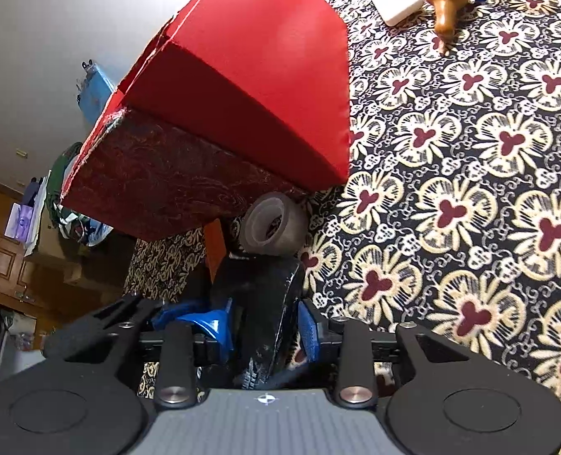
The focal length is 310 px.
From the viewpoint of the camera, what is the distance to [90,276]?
3.500ft

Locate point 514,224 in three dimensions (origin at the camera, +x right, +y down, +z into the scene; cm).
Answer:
(9.7, -0.1, 10.1)

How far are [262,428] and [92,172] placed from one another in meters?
0.201

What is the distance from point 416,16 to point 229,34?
16.2 centimetres

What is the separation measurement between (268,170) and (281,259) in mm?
51

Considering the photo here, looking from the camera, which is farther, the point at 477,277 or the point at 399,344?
the point at 477,277

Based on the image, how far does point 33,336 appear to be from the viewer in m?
1.712

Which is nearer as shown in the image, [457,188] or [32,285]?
[457,188]

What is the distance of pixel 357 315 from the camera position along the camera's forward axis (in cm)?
14.0

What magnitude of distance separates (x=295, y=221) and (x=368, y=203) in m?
0.042

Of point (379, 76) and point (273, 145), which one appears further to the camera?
point (379, 76)

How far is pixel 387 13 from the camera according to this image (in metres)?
0.188

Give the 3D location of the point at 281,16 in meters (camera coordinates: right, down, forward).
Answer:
(0.002, -0.129, 0.157)

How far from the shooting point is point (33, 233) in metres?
0.893

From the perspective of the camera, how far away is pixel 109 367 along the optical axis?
2.33 inches

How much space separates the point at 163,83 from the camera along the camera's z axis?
11.7 cm

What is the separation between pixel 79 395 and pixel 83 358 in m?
0.020

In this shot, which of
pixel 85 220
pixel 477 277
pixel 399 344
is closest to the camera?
pixel 399 344

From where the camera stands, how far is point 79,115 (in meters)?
0.956

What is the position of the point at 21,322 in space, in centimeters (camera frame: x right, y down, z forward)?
(-197.9, 73.6, 167.0)

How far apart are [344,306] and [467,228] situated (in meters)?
0.069

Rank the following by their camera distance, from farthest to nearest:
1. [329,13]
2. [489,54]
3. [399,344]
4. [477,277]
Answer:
1. [329,13]
2. [489,54]
3. [477,277]
4. [399,344]

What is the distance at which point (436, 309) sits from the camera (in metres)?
0.114
